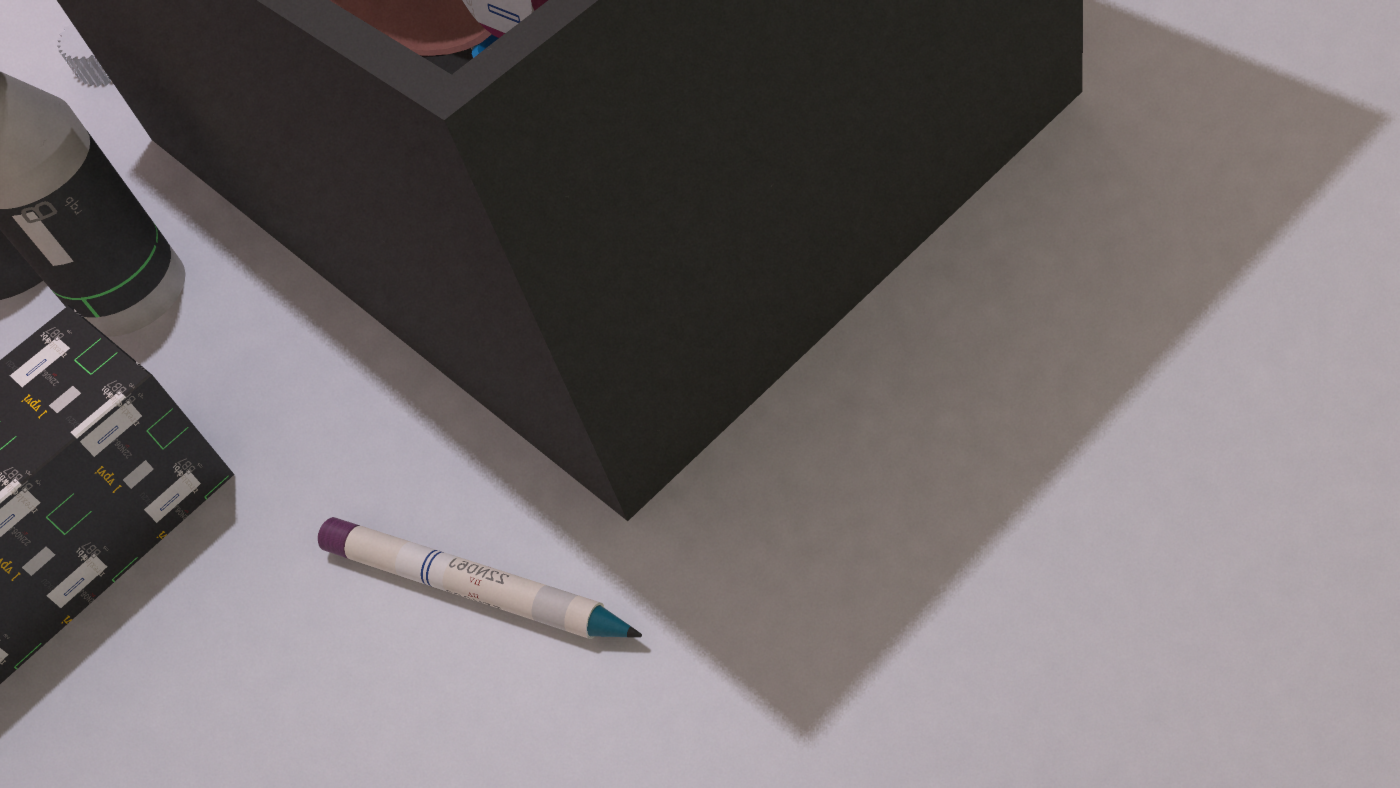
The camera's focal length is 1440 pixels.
Prompt: distance from camera to the marker near column 472, row 580 (centimetres)?
Response: I'd estimate 56.7 cm.

Prompt: How far does the camera sit from pixel column 849, row 300 (centimetres)?
Response: That's 62.3 cm.

Prompt: So how far is the marker near column 472, row 580 from pixel column 1385, row 534 (centimetres)?
Response: roughly 33.9 cm

